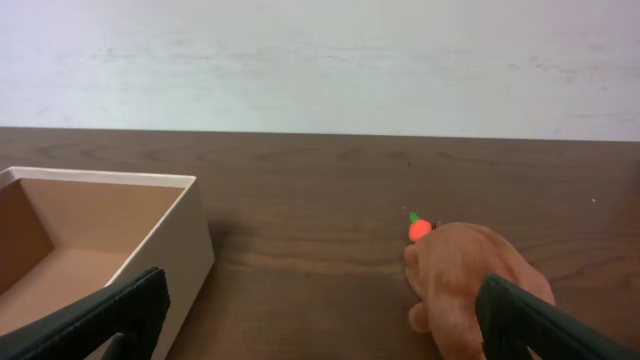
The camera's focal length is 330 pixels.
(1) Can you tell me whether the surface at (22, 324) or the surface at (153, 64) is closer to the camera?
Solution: surface at (22, 324)
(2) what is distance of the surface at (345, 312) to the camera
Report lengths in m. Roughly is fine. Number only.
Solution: 0.28
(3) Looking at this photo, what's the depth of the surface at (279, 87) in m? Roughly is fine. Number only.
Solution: 0.57
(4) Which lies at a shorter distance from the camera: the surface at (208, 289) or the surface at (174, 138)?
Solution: surface at (208, 289)
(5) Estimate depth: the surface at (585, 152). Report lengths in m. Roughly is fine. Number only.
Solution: 0.55
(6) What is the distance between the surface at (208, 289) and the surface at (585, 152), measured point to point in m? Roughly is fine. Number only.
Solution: 0.63
